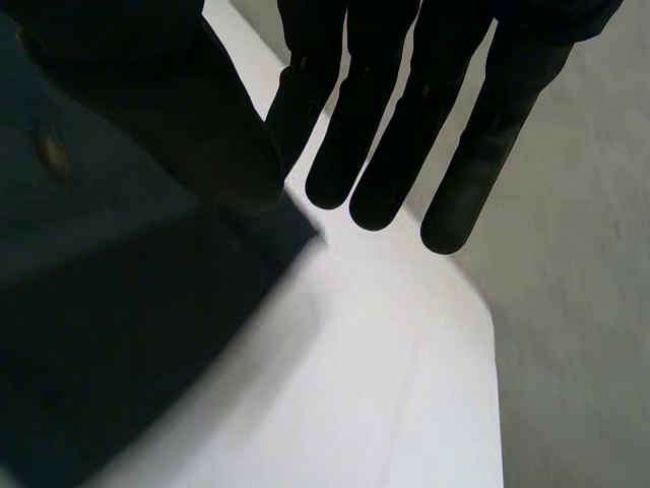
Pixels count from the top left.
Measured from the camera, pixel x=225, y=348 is 22.8 cm away.
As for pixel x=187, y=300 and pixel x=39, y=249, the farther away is pixel x=187, y=300.
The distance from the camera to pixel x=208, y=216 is 28.3 cm.
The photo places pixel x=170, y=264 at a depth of 23.5 cm.
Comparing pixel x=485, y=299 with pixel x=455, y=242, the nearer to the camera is pixel x=455, y=242.
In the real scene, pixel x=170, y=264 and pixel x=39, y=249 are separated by 6.6 cm, point to point.
